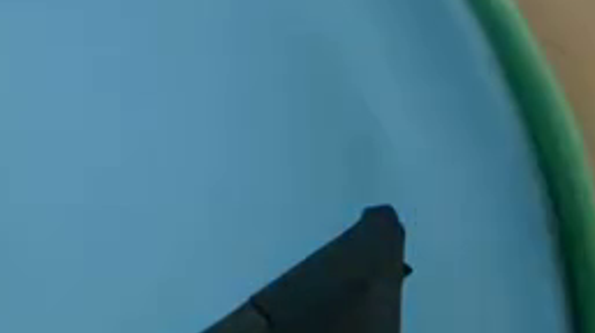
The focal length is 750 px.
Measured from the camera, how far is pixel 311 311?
74 mm

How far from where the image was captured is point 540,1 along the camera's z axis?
0.161 meters

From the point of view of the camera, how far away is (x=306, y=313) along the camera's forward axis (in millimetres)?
73

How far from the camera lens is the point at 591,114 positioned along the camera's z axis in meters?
0.160

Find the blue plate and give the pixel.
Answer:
[63,33]
